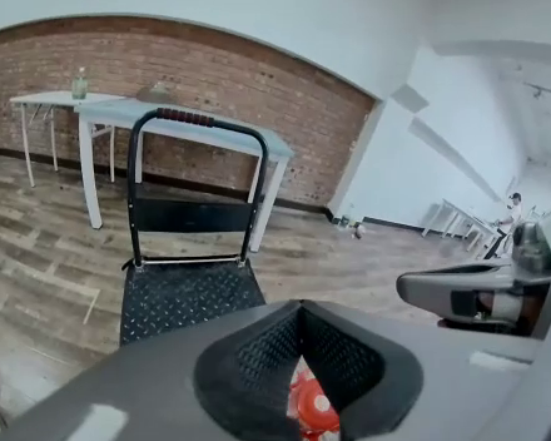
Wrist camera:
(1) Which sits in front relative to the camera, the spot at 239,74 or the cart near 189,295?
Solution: The cart near 189,295.
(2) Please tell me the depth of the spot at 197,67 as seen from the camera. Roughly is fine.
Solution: 4 ft.
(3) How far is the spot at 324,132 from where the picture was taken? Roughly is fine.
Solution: 5 ft.
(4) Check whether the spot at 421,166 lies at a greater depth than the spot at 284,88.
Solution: Yep.
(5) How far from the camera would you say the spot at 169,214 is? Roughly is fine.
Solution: 2 ft.
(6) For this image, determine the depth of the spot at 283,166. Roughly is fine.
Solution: 3 ft.
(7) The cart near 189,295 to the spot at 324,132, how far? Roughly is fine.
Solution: 6 ft.
